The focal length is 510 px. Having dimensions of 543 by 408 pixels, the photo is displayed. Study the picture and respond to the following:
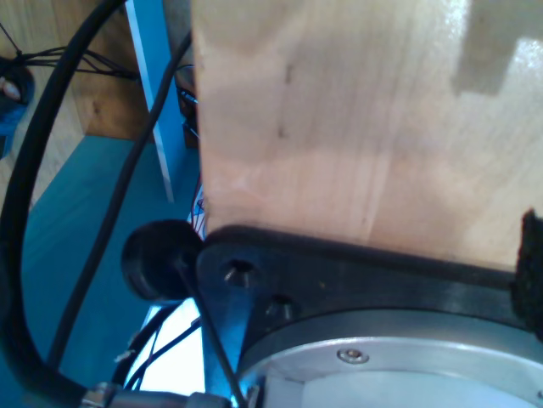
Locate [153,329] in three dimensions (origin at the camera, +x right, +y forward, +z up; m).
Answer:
(-0.050, 0.221, -0.052)

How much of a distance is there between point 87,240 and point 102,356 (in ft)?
0.928

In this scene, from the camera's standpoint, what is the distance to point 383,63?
96mm

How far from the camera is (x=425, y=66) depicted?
9.5 cm

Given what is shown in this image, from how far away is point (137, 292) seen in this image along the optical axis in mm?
146

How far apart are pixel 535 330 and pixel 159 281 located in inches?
3.79

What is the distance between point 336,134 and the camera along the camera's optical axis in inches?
4.29

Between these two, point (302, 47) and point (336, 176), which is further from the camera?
point (336, 176)

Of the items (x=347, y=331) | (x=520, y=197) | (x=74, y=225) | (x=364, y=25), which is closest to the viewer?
(x=364, y=25)

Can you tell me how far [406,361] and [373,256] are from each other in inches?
1.22

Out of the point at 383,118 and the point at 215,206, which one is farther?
the point at 215,206

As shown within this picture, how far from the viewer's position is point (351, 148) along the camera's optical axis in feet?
0.363

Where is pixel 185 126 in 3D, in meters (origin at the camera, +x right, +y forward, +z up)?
(-0.188, 1.153, 0.180)

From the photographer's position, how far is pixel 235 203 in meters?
0.128

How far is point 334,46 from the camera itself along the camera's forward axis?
9.6 cm

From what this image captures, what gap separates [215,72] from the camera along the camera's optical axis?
0.340 feet

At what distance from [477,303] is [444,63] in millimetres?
64

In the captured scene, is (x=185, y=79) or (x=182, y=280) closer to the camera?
(x=182, y=280)

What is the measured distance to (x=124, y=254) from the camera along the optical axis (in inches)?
5.79

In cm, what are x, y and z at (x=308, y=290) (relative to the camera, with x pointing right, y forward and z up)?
(1.0, 13.8, -2.2)

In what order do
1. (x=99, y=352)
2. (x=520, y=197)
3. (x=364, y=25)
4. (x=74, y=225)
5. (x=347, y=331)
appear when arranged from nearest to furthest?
(x=364, y=25)
(x=520, y=197)
(x=347, y=331)
(x=99, y=352)
(x=74, y=225)

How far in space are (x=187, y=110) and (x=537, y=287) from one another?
3.439 feet

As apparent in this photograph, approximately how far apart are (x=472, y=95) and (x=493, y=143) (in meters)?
0.012
